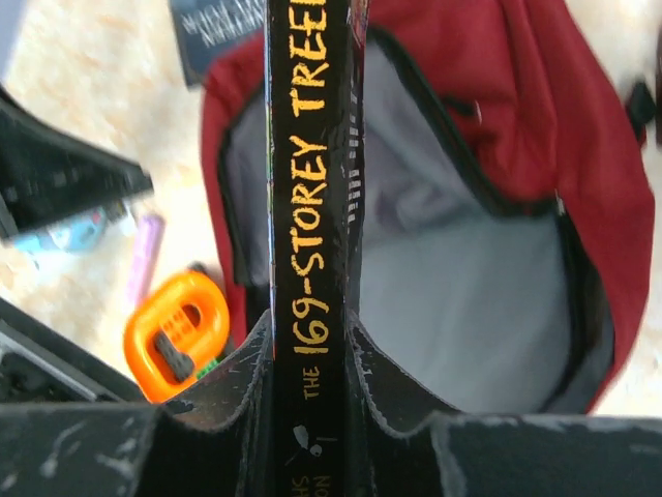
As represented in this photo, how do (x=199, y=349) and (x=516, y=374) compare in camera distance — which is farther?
(x=199, y=349)

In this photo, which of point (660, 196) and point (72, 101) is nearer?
point (660, 196)

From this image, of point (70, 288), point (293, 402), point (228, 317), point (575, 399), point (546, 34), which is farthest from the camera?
point (70, 288)

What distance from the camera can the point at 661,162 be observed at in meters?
0.352

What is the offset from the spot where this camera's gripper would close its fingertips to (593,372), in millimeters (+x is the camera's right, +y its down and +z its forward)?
(165, 53, 122)

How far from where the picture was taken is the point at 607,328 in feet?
0.842

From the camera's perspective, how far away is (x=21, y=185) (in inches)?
9.55

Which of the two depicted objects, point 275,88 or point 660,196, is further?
point 660,196

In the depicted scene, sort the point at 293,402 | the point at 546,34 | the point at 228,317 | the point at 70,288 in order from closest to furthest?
the point at 293,402 < the point at 546,34 < the point at 228,317 < the point at 70,288

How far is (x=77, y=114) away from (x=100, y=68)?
0.206 feet

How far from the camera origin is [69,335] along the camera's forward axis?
538mm

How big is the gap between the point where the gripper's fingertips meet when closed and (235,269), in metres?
0.249

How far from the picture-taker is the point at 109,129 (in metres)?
0.523

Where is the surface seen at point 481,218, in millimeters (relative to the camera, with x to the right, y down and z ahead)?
(115, -23, 344)

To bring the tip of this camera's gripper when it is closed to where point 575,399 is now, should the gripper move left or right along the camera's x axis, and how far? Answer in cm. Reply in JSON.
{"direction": "right", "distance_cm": 16.0}

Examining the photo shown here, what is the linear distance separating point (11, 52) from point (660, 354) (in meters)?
0.801

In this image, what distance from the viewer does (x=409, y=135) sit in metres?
0.328

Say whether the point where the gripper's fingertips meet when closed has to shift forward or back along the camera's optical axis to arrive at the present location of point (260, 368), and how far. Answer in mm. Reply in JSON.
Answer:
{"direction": "back", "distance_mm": 58}

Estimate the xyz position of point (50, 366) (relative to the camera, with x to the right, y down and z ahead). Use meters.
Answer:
(-0.347, 0.145, 0.541)

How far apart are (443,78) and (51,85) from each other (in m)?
0.490

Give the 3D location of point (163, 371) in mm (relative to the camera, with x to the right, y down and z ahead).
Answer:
(-177, 130, 468)

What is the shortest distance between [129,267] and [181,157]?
14.0cm

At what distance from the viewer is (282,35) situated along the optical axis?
0.081m

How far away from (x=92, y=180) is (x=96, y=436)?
0.873ft

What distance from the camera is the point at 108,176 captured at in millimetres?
265

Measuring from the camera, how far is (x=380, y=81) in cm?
34.0

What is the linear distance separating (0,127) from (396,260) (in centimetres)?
27.8
